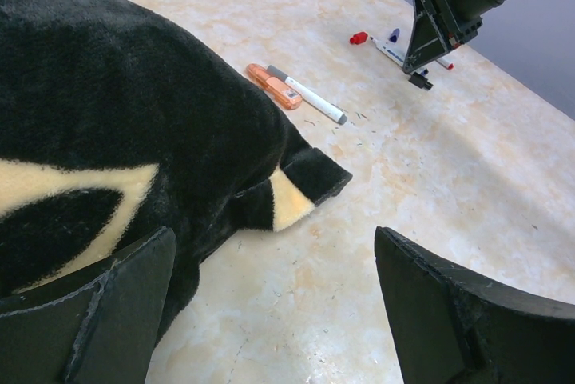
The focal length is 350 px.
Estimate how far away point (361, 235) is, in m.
0.328
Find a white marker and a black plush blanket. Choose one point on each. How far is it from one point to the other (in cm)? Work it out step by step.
White marker: pixel (311, 98), depth ≈ 42.3 cm
Black plush blanket: pixel (107, 138), depth ≈ 13.4 cm
Gap in the image plane ≈ 14.5 cm
Depth gap = 42.3 − 13.4 = 28.9 cm
Straight-line distance = √(gap in the image plane² + depth gap²) = √(14.5² + 28.9²) = 32.3 cm
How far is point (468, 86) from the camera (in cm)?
54.0
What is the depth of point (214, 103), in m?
0.192
